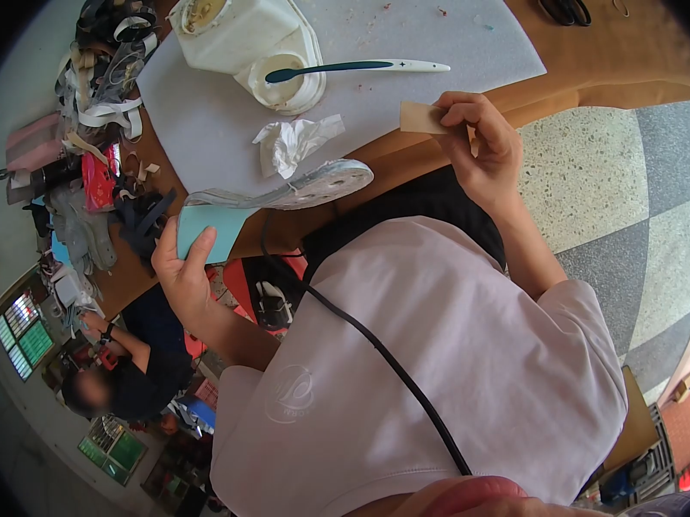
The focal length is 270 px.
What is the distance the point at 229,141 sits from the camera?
0.986 ft

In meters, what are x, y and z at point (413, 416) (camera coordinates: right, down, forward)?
(0.039, 0.092, 0.132)

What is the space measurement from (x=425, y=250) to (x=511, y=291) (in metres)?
0.08

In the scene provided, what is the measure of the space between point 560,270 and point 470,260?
19.7cm

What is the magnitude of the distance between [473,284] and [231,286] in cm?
71.7

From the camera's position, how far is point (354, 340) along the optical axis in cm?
18.6

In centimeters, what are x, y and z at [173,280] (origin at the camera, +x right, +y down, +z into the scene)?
(-15.8, 1.9, 20.7)

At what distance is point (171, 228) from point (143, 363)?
98.9cm

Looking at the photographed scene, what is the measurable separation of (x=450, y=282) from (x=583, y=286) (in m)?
0.16

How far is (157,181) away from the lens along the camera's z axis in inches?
14.65

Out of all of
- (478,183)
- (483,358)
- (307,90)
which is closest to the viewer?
(483,358)

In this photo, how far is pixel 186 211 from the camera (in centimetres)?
18.4

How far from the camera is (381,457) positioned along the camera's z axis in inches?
4.71

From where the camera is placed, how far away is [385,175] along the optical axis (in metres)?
0.36

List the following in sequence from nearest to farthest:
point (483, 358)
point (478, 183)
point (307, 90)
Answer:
point (483, 358) → point (478, 183) → point (307, 90)

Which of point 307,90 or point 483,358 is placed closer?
point 483,358

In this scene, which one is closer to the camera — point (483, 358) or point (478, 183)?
point (483, 358)

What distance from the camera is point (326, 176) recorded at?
0.421 ft

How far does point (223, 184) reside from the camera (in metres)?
0.32

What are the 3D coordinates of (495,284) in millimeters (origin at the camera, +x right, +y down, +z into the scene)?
(120, 20, 188)

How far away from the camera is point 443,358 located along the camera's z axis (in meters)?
0.15

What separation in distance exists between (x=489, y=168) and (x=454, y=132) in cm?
4.3
